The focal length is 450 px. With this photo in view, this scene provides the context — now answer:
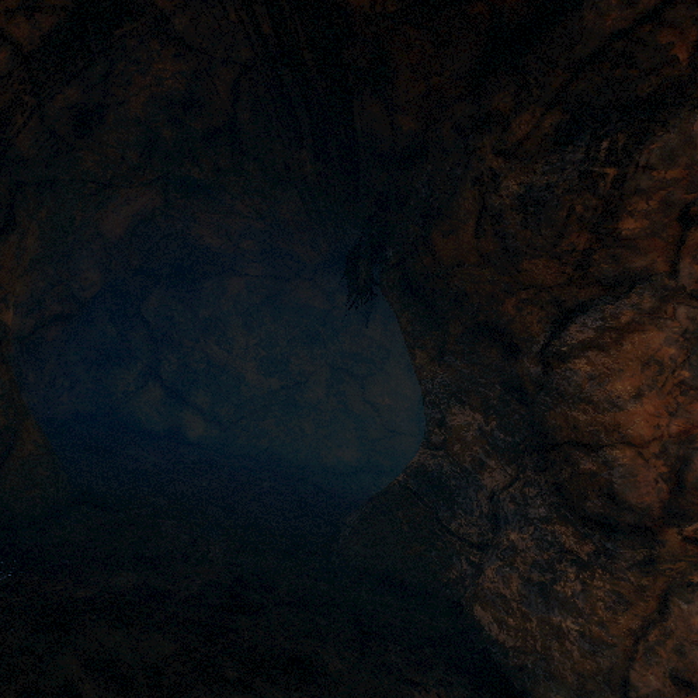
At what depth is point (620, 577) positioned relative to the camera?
3.47 metres

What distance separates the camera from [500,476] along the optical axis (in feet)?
16.4

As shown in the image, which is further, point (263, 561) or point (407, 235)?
point (407, 235)

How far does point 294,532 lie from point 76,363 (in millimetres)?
6432

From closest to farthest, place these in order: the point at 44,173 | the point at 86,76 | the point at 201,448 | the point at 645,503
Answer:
the point at 645,503 → the point at 86,76 → the point at 44,173 → the point at 201,448

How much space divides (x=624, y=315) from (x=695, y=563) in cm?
180

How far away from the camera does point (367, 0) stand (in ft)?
9.96

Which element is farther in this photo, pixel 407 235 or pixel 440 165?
pixel 407 235

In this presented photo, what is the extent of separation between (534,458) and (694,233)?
2295 millimetres

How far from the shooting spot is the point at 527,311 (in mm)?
4126

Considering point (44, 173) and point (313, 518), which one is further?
point (313, 518)

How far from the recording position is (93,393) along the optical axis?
9.49 m

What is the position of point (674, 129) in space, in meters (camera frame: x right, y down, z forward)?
(2.11, -1.44, 3.00)

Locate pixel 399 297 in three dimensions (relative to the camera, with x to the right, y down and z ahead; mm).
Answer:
(677, -726, 6216)

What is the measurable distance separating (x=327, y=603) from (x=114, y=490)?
3.22 meters

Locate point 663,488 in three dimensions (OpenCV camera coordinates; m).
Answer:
(2.30, 1.01, 3.47)

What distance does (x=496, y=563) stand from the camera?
4242mm

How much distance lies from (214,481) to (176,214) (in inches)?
177

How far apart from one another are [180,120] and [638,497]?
612 centimetres

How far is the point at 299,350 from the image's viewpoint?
36.6 ft

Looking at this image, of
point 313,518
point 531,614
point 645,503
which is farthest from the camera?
point 313,518

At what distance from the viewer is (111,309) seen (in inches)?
372

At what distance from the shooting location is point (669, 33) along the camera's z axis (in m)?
2.89
